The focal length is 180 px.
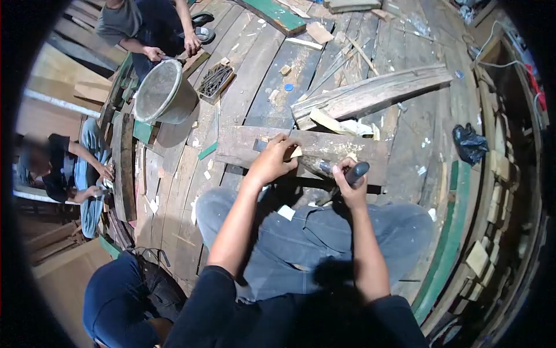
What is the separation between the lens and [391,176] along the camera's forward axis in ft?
1.896

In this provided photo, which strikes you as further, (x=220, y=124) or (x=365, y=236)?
(x=220, y=124)

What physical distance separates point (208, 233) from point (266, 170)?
8.54 inches

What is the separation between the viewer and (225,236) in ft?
1.076

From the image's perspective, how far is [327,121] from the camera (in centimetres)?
55.2

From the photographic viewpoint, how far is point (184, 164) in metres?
0.699

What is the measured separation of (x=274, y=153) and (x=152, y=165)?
0.771 meters

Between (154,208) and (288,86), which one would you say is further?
(154,208)

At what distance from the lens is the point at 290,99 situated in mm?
645

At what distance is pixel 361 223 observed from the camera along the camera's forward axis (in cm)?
34.7

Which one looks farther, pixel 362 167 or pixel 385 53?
pixel 385 53

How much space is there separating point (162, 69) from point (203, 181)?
1.851ft

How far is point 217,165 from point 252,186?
0.373 m

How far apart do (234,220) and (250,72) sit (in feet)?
2.099

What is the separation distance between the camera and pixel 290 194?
617 millimetres

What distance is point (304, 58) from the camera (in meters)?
0.656

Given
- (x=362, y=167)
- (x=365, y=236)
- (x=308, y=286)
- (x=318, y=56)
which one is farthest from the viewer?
(x=318, y=56)

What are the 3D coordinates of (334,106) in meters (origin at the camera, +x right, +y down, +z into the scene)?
(0.173, -0.224, 0.569)

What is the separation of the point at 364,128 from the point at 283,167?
0.389 meters

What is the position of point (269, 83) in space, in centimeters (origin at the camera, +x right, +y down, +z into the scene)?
(-6.3, -35.9, 66.9)

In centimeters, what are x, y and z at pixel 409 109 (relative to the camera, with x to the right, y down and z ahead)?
(51.8, -25.5, 56.8)

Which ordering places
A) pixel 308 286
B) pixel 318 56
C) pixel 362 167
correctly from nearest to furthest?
pixel 362 167
pixel 308 286
pixel 318 56

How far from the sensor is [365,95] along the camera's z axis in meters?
0.557
